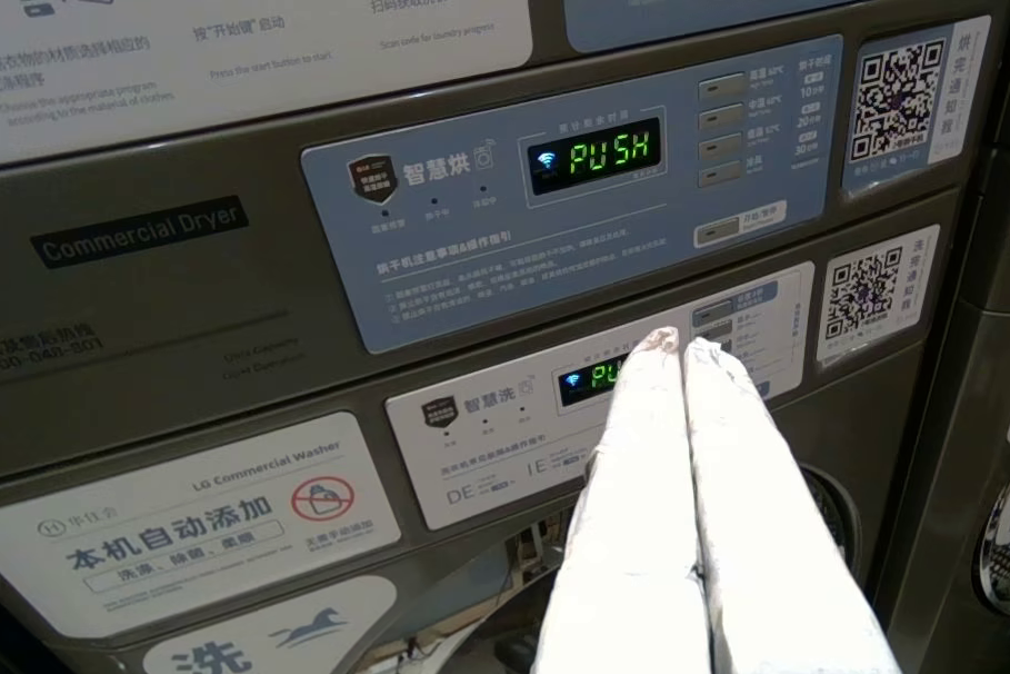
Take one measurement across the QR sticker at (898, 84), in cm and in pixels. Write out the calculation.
Real span: about 6.1 cm
Edge pixels: (891, 152), (903, 46)
Span in the image = sqrt((903 - 891)^2 + (152 - 46)^2) = 107 px
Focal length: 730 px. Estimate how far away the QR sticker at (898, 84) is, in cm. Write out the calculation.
Distance = focal length * real span / span in the image = 730 * 6.1 / 107 = 41.6 cm
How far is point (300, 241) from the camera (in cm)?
32.2
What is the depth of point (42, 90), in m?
0.258
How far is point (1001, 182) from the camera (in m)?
0.555
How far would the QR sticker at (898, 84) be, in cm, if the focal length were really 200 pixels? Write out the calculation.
Distance = focal length * real span / span in the image = 200 * 6.1 / 107 = 11.4 cm
